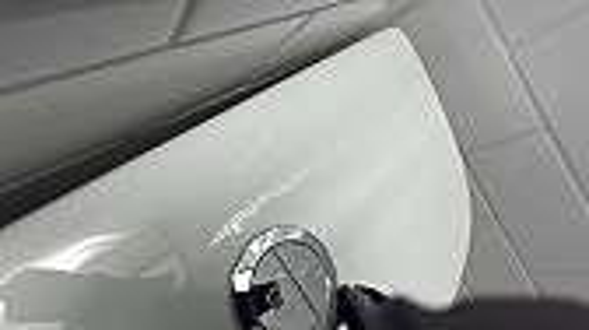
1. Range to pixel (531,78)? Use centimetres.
28 cm
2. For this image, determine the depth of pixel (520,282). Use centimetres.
36 cm
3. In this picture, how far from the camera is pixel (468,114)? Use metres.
0.32 m
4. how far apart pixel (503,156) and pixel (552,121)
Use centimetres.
5 cm
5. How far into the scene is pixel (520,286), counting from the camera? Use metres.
0.36 m
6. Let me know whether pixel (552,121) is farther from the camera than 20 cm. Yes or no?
yes
